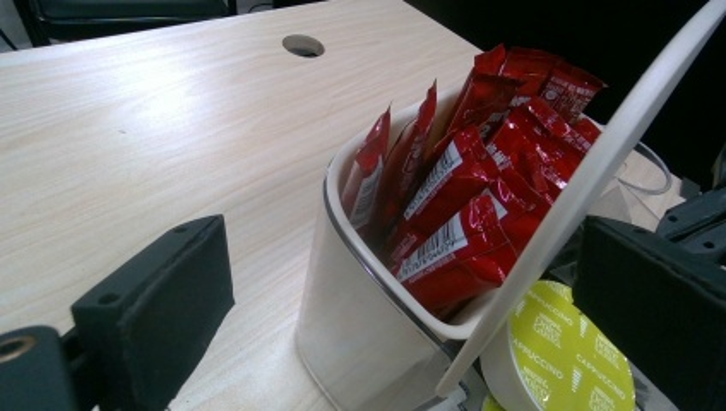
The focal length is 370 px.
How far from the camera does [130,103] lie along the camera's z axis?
12.25 inches

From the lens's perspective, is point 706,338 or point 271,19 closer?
point 706,338

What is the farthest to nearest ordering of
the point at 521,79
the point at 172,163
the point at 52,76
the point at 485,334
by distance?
the point at 52,76
the point at 172,163
the point at 521,79
the point at 485,334

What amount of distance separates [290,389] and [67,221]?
17.6 cm

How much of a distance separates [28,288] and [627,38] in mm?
758

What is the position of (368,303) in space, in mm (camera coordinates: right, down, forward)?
(2, 31, 117)

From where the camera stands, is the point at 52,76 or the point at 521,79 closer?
the point at 521,79

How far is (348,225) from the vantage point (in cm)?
11.4

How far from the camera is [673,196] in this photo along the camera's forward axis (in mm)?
424

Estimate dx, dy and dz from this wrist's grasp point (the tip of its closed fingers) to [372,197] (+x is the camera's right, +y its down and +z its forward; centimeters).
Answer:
(-0.6, -1.0, 1.2)

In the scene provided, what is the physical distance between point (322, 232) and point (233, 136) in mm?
222

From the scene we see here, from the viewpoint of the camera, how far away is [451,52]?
518 mm

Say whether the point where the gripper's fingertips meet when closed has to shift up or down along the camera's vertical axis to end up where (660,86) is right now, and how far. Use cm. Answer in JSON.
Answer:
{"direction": "up", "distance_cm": 2.7}

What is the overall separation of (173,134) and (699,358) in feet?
1.080

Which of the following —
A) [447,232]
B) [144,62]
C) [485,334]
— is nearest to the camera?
[485,334]

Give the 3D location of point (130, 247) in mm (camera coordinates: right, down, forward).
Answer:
(-146, 26, 233)

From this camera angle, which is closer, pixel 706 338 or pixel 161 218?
pixel 706 338

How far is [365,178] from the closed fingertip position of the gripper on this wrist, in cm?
1.8

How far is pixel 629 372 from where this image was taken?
0.136 m

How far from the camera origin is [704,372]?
6.2 cm

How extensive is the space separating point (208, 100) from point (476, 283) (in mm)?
310

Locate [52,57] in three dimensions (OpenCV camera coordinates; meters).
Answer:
(-0.272, -0.130, 0.322)

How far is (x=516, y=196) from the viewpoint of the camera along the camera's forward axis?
0.402ft

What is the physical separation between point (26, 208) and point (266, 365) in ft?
0.600

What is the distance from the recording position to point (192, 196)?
0.880 feet

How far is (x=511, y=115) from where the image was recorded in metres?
0.162

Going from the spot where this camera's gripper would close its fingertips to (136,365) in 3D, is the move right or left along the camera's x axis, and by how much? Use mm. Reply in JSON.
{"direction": "left", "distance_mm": 45}
